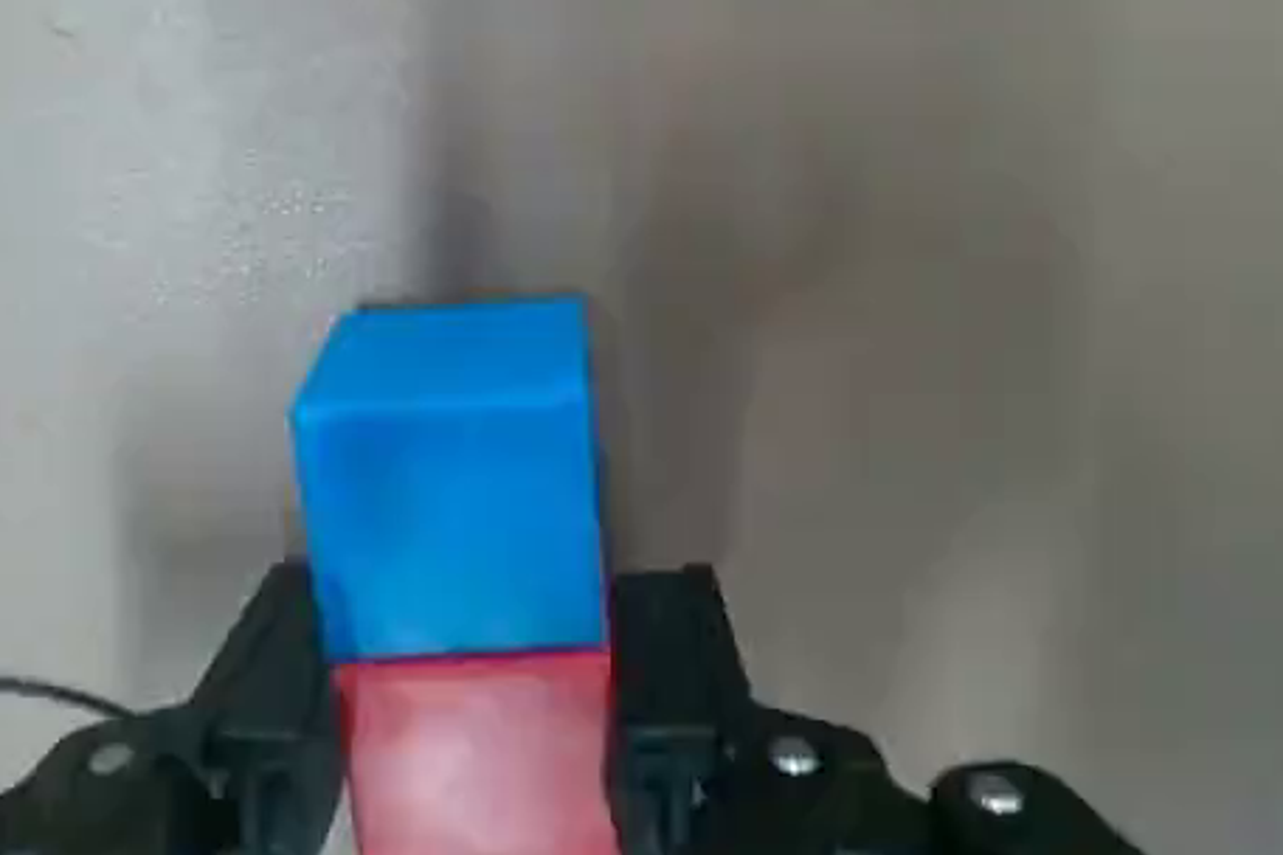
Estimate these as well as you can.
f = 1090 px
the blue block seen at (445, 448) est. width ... 3 centimetres
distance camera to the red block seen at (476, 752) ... 13 centimetres
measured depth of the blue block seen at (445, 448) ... 12 centimetres
